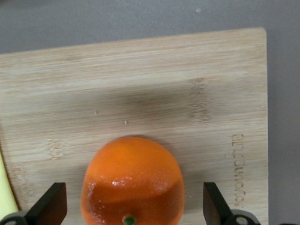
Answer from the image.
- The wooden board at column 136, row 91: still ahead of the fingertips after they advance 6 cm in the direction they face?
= No.
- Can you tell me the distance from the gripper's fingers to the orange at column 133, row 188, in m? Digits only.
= 0.019
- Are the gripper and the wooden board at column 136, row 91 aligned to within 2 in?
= No.
